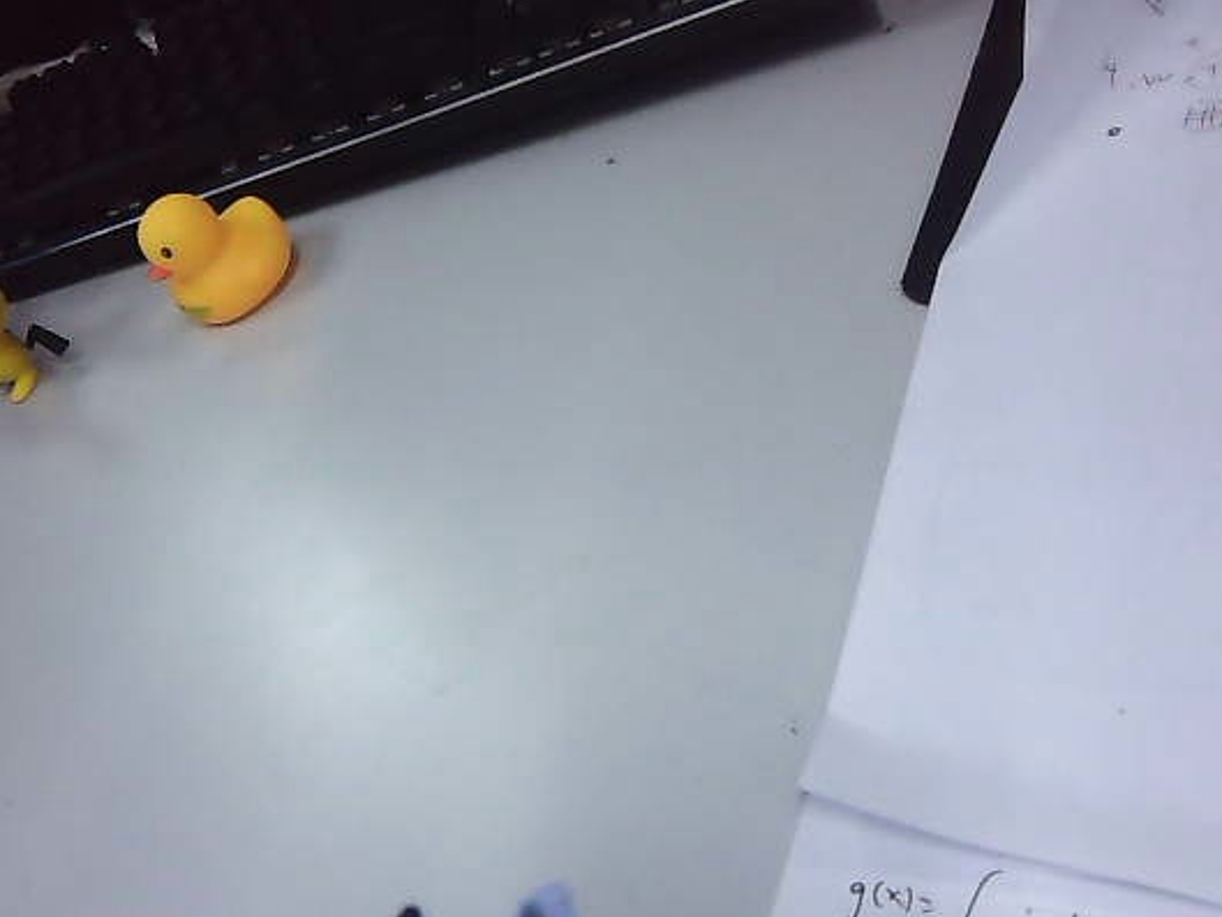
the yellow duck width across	4.5 centimeters.
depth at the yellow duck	36.2 centimeters.
